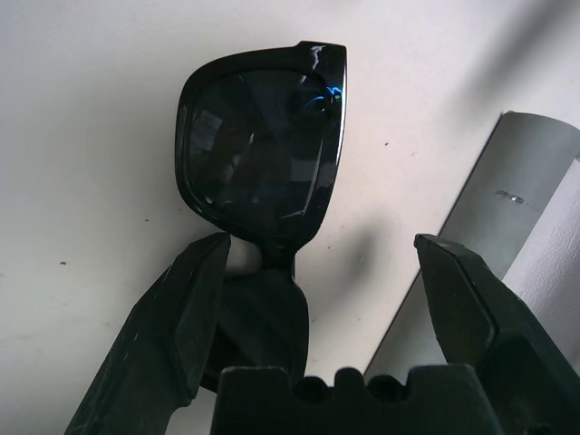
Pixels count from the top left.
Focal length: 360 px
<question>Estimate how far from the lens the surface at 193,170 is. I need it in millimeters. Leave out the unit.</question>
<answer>113</answer>
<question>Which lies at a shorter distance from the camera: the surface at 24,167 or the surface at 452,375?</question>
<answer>surface at 452,375</answer>
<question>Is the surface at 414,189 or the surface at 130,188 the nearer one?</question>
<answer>surface at 130,188</answer>
